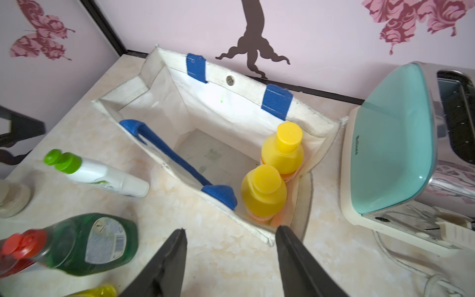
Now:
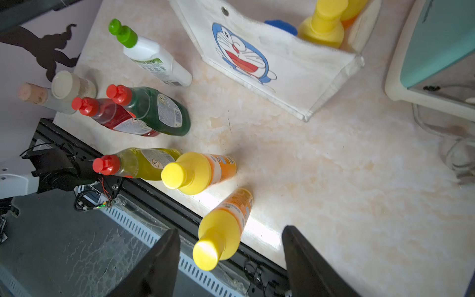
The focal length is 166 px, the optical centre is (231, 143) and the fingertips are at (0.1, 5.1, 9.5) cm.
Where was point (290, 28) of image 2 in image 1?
[229, 198]
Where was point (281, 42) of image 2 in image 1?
[221, 207]
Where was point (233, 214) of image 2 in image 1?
out of view
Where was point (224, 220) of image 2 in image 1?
out of view
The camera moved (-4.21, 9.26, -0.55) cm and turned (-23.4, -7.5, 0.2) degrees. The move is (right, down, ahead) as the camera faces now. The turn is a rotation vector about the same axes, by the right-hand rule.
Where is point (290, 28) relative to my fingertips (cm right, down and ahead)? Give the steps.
Same point in image 1: (229, 198)
Lens distortion: small, but non-square pixels can throw off triangulation
Depth: about 17.7 cm
Right of the camera: about 6.3 cm
Down from the camera: about -11.4 cm
From the fingertips = (right, down, depth) - fingertips = (6.3, -11.4, 17.7) - (0.1, 5.1, 9.5) = (6.2, -16.5, 8.2) cm
Between the fingers? no
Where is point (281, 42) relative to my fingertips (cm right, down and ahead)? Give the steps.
Same point in image 1: (221, 207)
Lens distortion: small, but non-square pixels can throw off triangulation
Depth: about 19.0 cm
Right of the camera: about 5.7 cm
Down from the camera: about -10.7 cm
From the fingertips = (right, down, depth) - fingertips = (5.7, -10.7, 19.0) - (0.1, 5.1, 9.5) = (5.6, -15.8, 9.5) cm
Between the fingers? no
